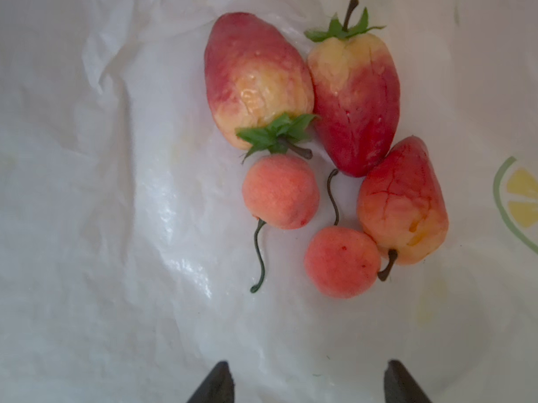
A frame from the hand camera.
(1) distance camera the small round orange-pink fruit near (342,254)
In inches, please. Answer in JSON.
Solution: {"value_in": 5.8}
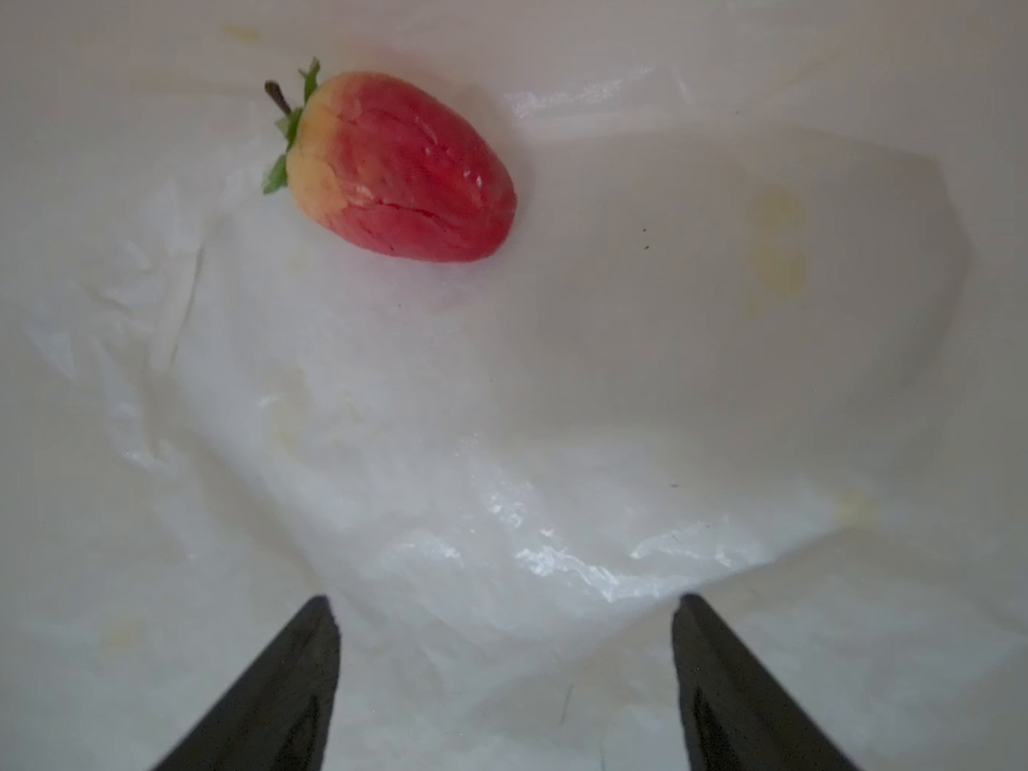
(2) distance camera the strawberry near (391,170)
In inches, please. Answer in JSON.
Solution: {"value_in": 5.8}
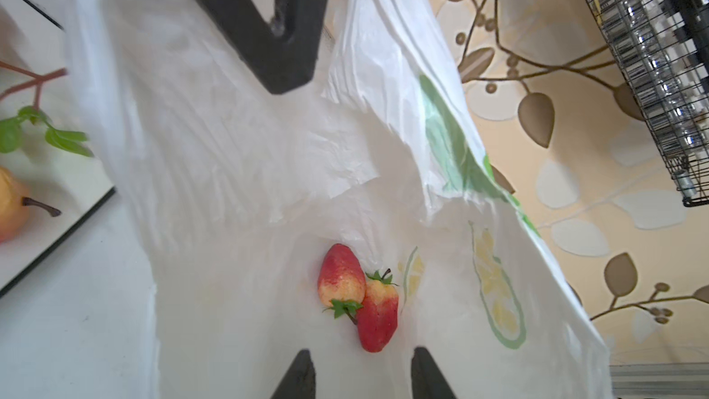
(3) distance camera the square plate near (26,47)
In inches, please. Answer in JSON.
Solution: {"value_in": 9.8}
